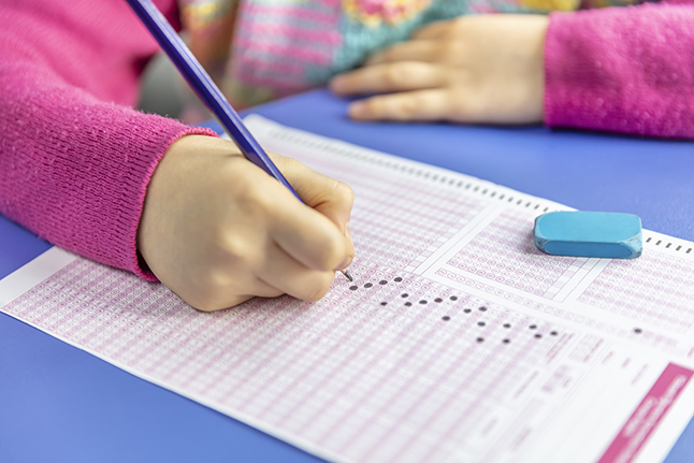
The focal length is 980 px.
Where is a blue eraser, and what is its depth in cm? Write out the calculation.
Location: (589, 234)
Edge pixels: (535, 232), (640, 236)
Size in the image = sqrt((640 - 535)^2 + (236 - 232)^2) = 105 px
Real size ≈ 4.2 cm
Distance = focal length * real size / size in the image = 980 * 4.2 / 105 = 39.2 cm
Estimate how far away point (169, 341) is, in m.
0.364
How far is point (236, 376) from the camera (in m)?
0.345
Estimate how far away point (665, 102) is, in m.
0.483
